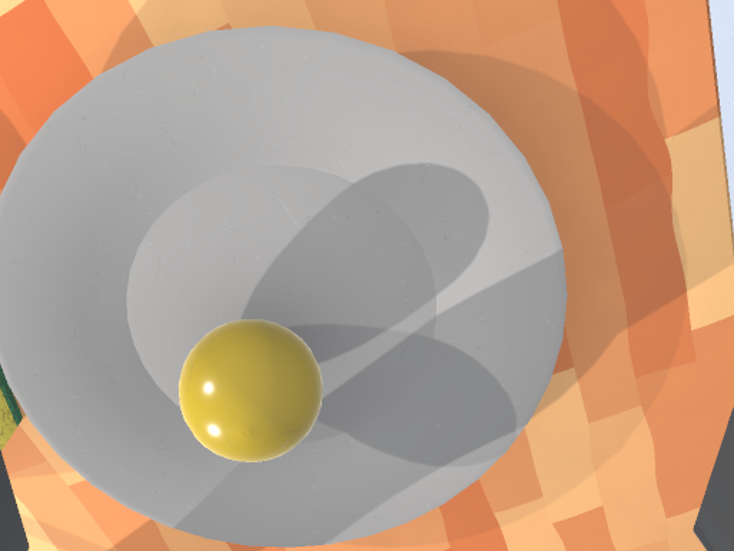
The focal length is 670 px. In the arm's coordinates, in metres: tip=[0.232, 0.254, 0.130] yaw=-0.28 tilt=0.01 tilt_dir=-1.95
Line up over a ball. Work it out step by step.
Ball: at (251, 389)
Spot straight below the gripper: (334, 176)
Error right in the image ≈ -0.031 m
Error up in the image ≈ -0.062 m
Image right, in the arm's axes = (cos(yaw), sin(yaw)) = (cos(-0.28), sin(-0.28)) = (0.961, -0.276)
Image up, in the arm's axes = (-sin(yaw), cos(yaw)) = (0.276, 0.961)
Move = error right · image right + error up · image up = -0.031 · (0.961, -0.276) + (-0.062) · (0.276, 0.961) = (-0.047, -0.051) m
Goal = tip + move = (0.232, 0.254) + (-0.047, -0.051) = (0.185, 0.203) m
Length of the move = √((-0.047)² + (-0.051)²) = 0.069 m
Lined up already (within 0.02 m)? 0.069 ≥ 0.02, so no
